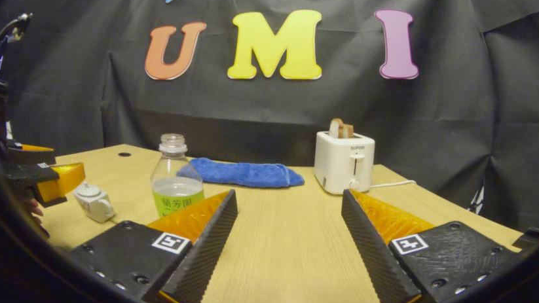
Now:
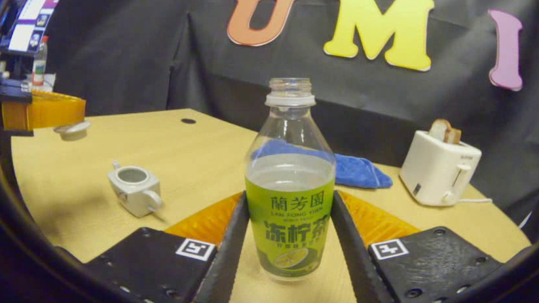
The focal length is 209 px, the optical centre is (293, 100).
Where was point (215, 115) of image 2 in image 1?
[146, 146]
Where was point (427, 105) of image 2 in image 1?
[324, 108]
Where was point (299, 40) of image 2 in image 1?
[206, 69]
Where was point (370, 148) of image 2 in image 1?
[283, 153]
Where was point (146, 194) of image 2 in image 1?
[102, 202]
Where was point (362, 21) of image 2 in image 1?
[258, 44]
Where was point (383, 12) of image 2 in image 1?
[275, 32]
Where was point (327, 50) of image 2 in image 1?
[230, 74]
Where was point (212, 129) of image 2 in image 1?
[145, 159]
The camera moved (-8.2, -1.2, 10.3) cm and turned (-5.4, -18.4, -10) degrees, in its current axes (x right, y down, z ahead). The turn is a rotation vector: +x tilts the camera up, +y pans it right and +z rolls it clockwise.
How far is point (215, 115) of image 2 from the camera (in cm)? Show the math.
Same point in image 1: (146, 146)
Lens distortion: too large to triangulate
Depth by eye ≈ 88.3 cm
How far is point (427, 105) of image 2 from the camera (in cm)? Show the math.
Same point in image 1: (324, 108)
Lens distortion: too large to triangulate
Depth by eye ≈ 54.0 cm
